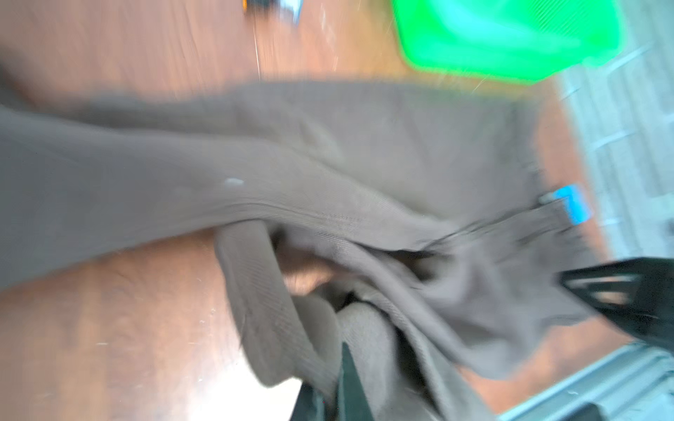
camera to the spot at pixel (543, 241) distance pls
378 mm

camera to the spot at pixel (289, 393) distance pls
244 mm

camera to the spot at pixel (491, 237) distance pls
345 mm

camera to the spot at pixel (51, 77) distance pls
230 mm

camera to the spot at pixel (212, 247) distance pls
245 mm

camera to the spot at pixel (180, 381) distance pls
219 mm

